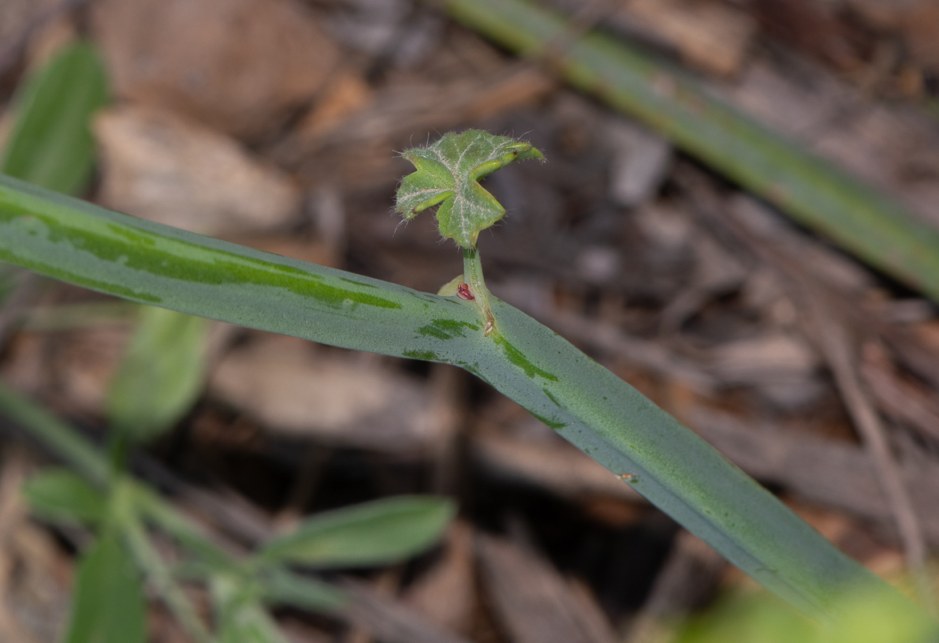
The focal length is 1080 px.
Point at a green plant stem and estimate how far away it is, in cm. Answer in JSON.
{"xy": [478, 288], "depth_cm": 14.6}
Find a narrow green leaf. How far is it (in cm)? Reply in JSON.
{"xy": [364, 533], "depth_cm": 23.5}
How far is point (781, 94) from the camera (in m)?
0.311
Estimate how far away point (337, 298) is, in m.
0.141
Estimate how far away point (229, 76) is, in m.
0.319
